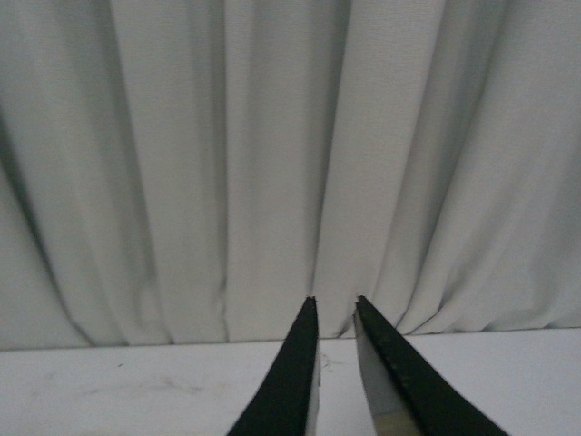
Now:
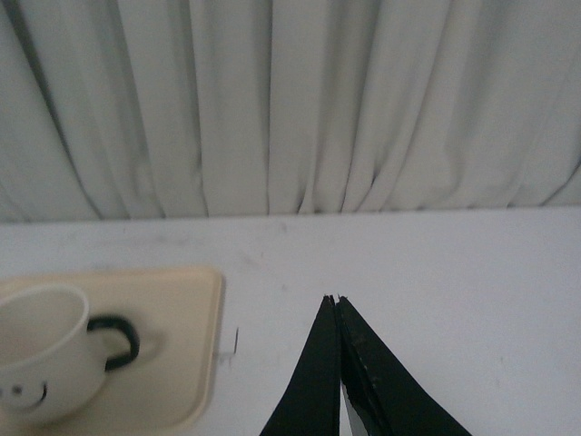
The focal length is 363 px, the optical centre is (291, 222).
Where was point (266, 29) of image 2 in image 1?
[324, 135]
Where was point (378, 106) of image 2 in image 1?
[459, 227]
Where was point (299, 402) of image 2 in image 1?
on the gripper
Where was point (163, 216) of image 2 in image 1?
[171, 343]
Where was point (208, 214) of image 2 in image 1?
[228, 340]
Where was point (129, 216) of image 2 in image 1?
[127, 343]
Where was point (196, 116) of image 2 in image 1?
[223, 236]
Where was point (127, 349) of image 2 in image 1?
out of view
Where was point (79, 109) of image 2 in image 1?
[68, 227]
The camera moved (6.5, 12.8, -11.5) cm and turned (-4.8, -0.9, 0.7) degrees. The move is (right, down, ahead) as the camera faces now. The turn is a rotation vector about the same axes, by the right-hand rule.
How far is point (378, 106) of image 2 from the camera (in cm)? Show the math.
Match in image 1: (459, 227)
Lens distortion: small
Without the rotation = (459, 227) rotated by (4.8, 0.9, -0.7) degrees = (466, 194)
Shift in x = 466 - 378 = 88 px
Pixels from centre = 466 - 291 = 175 px
Depth = (focal length * move right - pixels from centre * move ahead) / shift = (363 * 6.5 - 175 * (-11.5)) / 88 = (2359.5 - (-2012.5)) / 88 = 4372 / 88 = 49.7 cm
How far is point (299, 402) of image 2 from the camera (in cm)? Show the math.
Match in image 1: it moves with the camera, so can't triangulate
Estimated depth: about 6.3 cm
